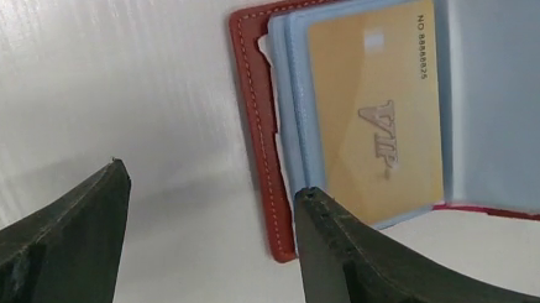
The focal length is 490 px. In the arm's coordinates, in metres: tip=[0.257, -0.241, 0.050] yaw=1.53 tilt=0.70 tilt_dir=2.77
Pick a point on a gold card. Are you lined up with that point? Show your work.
Gold card: pixel (372, 57)
Going straight down, the gripper lands at: (187, 165)
Error right in the picture ≈ 0.069 m
Error up in the picture ≈ 0.040 m
Picture right, in the arm's axes = (cos(yaw), sin(yaw)) = (cos(1.53), sin(1.53)) = (0.041, 0.999)
Picture up, in the arm's axes = (-sin(yaw), cos(yaw)) = (-0.999, 0.041)
Move = error right · picture right + error up · picture up = 0.069 · (0.041, 0.999) + 0.040 · (-0.999, 0.041) = (-0.037, 0.071) m
Target = tip + move = (0.257, -0.241) + (-0.037, 0.071) = (0.220, -0.170) m
Distance to move = √((-0.037)² + 0.071²) = 0.080 m
Lined up (within 0.02 m)? 0.080 ≥ 0.02, so no
